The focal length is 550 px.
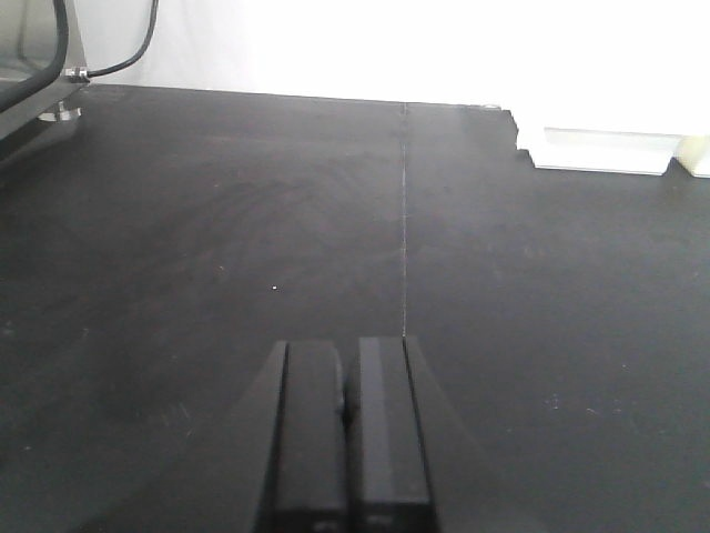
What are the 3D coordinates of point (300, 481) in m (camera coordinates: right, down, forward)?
(-0.006, 0.033, 0.076)

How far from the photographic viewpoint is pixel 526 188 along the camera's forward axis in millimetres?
538

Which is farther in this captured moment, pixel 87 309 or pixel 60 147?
pixel 60 147

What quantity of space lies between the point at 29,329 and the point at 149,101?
1.488 ft

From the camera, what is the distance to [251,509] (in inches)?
2.53

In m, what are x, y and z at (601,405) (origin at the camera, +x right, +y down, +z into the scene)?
(0.146, 0.091, 0.308)

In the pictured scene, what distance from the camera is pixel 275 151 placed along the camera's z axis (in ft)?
1.974

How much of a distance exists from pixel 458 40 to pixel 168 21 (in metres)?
0.391

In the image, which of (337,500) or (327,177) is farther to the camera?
(327,177)

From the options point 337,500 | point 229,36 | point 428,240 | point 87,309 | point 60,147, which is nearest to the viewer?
point 337,500

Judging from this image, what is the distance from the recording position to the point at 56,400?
0.300 m

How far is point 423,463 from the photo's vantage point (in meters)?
0.076

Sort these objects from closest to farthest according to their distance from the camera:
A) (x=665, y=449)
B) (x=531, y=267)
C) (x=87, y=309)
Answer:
(x=665, y=449) < (x=87, y=309) < (x=531, y=267)

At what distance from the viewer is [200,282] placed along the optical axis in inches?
15.49

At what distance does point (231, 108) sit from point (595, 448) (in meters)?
0.585

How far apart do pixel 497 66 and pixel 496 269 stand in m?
0.413

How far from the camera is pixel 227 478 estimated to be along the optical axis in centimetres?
7.0

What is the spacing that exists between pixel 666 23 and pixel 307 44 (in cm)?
45.4

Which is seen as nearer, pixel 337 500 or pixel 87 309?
pixel 337 500

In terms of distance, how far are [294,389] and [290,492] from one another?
2.2 centimetres

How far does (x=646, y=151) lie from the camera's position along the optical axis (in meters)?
0.551

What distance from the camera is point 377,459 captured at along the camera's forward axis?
0.256ft

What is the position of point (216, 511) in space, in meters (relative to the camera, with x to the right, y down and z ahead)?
(-0.015, 0.031, 0.064)
